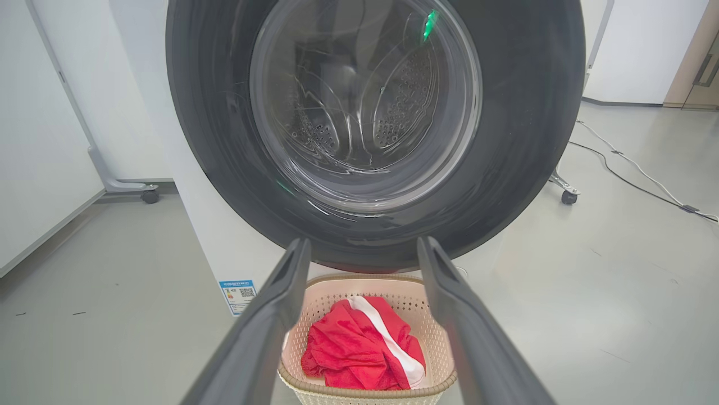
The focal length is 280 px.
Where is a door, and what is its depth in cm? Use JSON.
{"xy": [528, 141], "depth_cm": 30.8}
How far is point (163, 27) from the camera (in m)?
0.34
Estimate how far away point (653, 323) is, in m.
0.61
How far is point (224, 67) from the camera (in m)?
0.36
